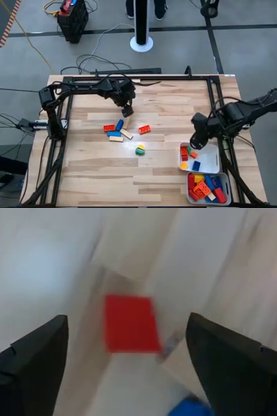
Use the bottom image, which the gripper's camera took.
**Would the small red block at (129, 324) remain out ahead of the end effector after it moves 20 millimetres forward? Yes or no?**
yes

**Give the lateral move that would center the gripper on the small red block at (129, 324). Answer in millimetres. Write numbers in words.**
six millimetres right

